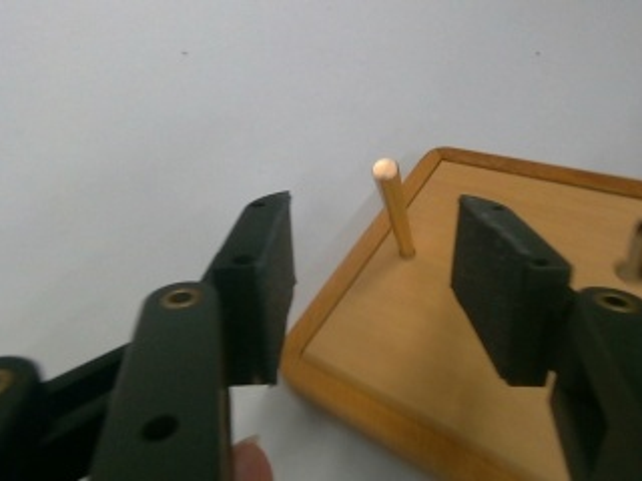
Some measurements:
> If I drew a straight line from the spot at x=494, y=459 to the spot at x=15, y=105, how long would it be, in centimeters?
roughly 23.4 centimeters
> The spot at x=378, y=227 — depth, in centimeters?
The spot at x=378, y=227 sits about 18.0 centimeters away.
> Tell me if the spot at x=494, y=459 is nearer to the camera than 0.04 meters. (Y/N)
N.
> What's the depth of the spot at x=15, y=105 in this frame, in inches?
Roughly 7.9 inches.
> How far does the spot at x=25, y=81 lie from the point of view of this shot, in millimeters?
It's about 209 millimeters away.
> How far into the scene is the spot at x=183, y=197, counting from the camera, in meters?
Approximately 0.186 meters.
